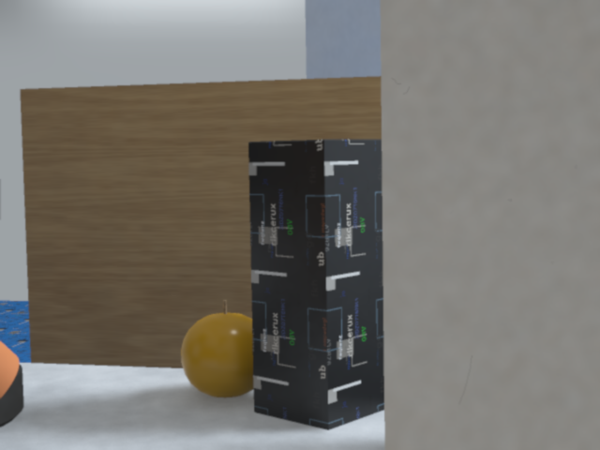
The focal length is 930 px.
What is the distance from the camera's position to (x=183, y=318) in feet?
3.793

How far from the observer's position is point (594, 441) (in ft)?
0.657

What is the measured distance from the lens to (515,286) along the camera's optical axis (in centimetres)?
20.2

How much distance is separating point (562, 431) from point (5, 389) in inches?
7.30

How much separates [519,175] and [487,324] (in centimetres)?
3.4

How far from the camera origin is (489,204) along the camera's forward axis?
7.97 inches

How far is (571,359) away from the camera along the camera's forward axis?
0.200m

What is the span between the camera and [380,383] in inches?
25.41

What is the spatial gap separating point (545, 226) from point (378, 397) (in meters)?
0.461

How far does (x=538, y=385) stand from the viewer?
7.98 inches

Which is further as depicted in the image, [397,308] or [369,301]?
[369,301]

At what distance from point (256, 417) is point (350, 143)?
19.9cm

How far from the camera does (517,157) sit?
0.200 metres

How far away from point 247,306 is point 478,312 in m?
0.940

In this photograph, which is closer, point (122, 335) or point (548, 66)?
point (548, 66)

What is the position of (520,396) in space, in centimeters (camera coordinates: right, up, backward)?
(4.9, -3.8, -20.4)

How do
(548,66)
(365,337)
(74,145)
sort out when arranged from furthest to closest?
(74,145)
(365,337)
(548,66)

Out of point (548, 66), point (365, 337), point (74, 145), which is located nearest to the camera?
point (548, 66)

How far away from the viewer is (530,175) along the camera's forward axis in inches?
7.86

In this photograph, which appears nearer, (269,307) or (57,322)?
(269,307)

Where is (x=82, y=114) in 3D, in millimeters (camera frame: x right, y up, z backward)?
(-274, 138, -1165)

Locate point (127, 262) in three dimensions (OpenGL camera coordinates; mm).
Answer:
(-217, -47, -1167)

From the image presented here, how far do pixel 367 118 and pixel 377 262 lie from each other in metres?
0.473
